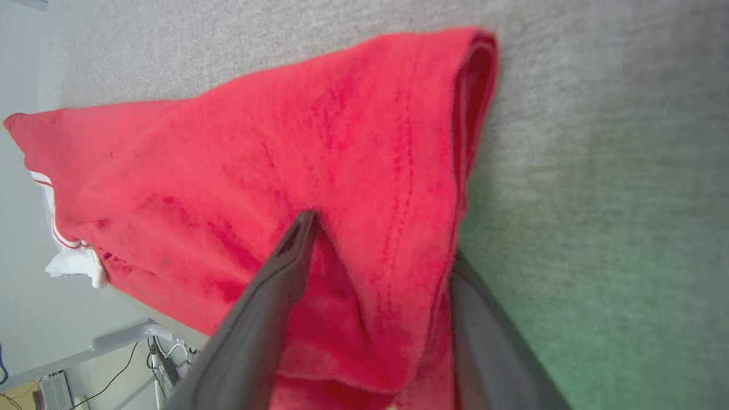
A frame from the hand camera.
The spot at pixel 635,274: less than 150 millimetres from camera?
Yes
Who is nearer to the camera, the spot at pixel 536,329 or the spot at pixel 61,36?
The spot at pixel 536,329
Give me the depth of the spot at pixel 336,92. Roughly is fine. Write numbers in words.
Eighty-five millimetres
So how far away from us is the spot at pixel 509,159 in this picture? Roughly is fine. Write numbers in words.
Seventy-one millimetres
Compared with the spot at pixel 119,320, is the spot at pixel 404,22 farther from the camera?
No
